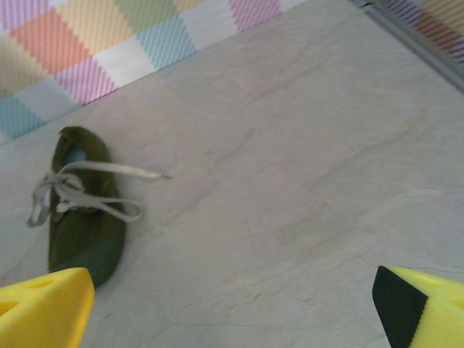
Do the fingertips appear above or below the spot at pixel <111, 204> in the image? The fingertips appear below the spot at pixel <111, 204> in the image.
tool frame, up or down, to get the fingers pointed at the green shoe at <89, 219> The gripper should go down.
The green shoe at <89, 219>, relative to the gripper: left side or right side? The answer is left.
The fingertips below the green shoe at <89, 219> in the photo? Yes.
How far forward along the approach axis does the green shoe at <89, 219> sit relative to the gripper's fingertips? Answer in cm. 23.1 cm from the fingertips.
